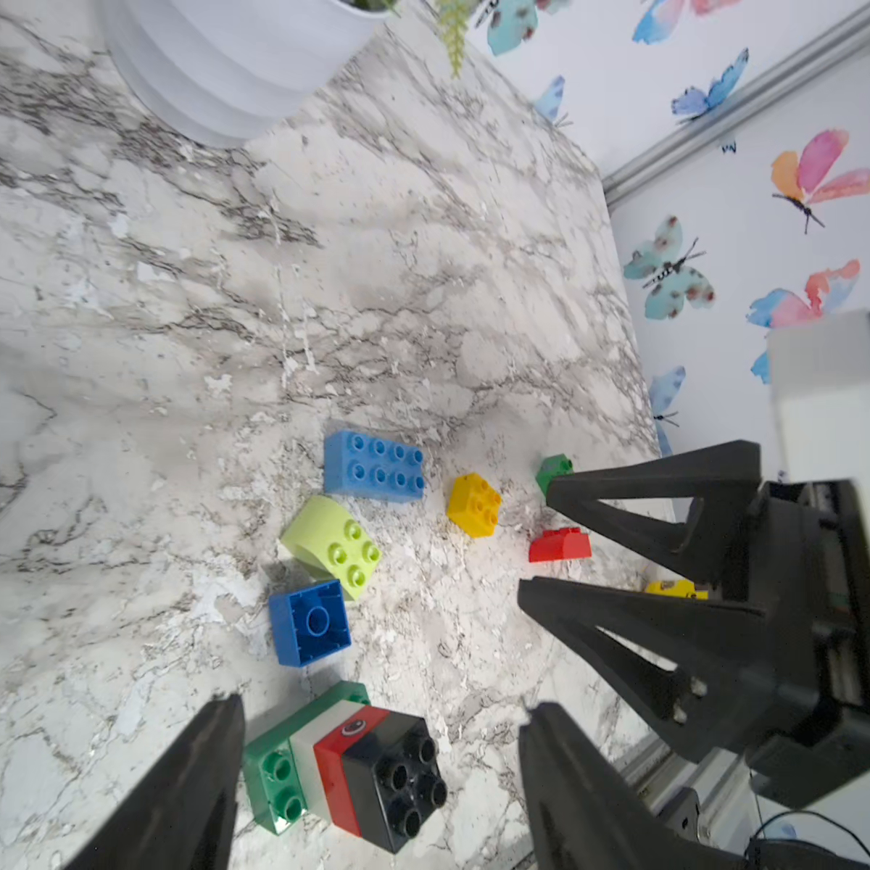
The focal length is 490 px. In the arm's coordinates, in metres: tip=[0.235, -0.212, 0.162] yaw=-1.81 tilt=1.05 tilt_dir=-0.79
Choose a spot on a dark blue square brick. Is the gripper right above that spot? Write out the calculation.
Dark blue square brick: pixel (310, 625)
Spot straight below the gripper: (130, 678)
Gap right in the picture ≈ 0.078 m
Gap up in the picture ≈ 0.021 m
Picture right, in the arm's axes = (cos(yaw), sin(yaw)) = (cos(-1.81), sin(-1.81)) = (-0.237, -0.972)
Picture up, in the arm's axes = (-sin(yaw), cos(yaw)) = (0.972, -0.237)
Move = gap right × picture right + gap up × picture up = 0.078 × (-0.237, -0.972) + 0.021 × (0.972, -0.237) = (0.002, -0.081) m
Target = tip + move = (0.235, -0.212) + (0.002, -0.081) = (0.237, -0.293) m
Distance to move = √(0.002² + (-0.081)²) = 0.081 m
Lined up (within 0.02 m)? 0.081 ≥ 0.02, so no
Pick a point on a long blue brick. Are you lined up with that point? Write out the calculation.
Long blue brick: pixel (375, 467)
Spot straight below the gripper: (130, 678)
Gap right in the picture ≈ 0.112 m
Gap up in the picture ≈ 0.103 m
Picture right, in the arm's axes = (cos(yaw), sin(yaw)) = (cos(-1.81), sin(-1.81)) = (-0.237, -0.972)
Picture up, in the arm's axes = (-sin(yaw), cos(yaw)) = (0.972, -0.237)
Move = gap right × picture right + gap up × picture up = 0.112 × (-0.237, -0.972) + 0.103 × (0.972, -0.237) = (0.074, -0.133) m
Target = tip + move = (0.235, -0.212) + (0.074, -0.133) = (0.309, -0.345) m
Distance to move = √(0.074² + (-0.133)²) = 0.152 m
Lined up (within 0.02 m)? 0.152 ≥ 0.02, so no
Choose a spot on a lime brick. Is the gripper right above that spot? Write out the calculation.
Lime brick: pixel (330, 543)
Spot straight below the gripper: (130, 678)
Gap right in the picture ≈ 0.084 m
Gap up in the picture ≈ 0.058 m
Picture right, in the arm's axes = (cos(yaw), sin(yaw)) = (cos(-1.81), sin(-1.81)) = (-0.237, -0.972)
Picture up, in the arm's axes = (-sin(yaw), cos(yaw)) = (0.972, -0.237)
Move = gap right × picture right + gap up × picture up = 0.084 × (-0.237, -0.972) + 0.058 × (0.972, -0.237) = (0.036, -0.095) m
Target = tip + move = (0.235, -0.212) + (0.036, -0.095) = (0.271, -0.307) m
Distance to move = √(0.036² + (-0.095)²) = 0.102 m
Lined up (within 0.02 m)? 0.102 ≥ 0.02, so no
